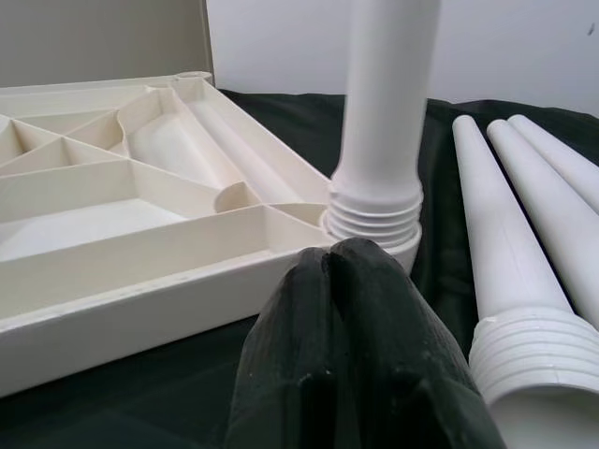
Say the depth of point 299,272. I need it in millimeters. 77 mm
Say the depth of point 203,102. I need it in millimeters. 422 mm
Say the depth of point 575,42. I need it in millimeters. 436 mm
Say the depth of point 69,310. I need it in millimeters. 115 mm
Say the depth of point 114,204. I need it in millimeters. 226 mm
